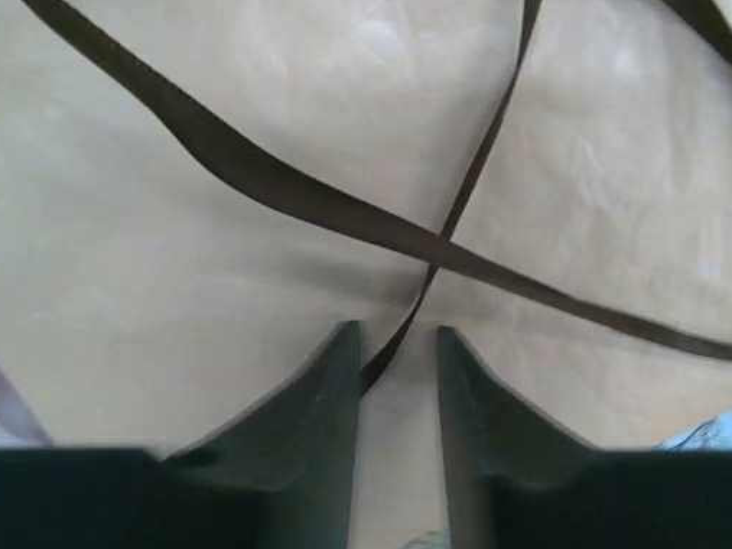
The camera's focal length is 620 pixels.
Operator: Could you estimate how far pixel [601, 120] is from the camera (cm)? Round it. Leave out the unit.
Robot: 11
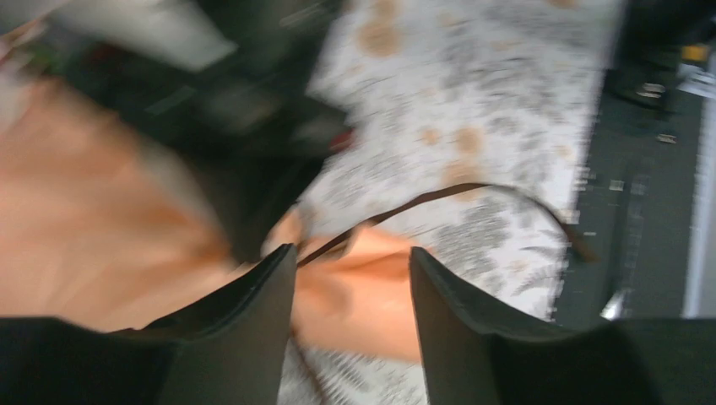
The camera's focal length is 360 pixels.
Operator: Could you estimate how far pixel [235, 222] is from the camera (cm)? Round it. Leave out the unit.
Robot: 16
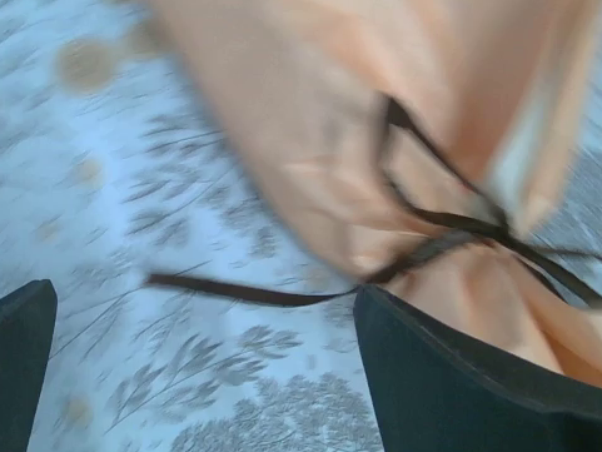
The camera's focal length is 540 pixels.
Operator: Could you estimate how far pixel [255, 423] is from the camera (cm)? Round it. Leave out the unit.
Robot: 28
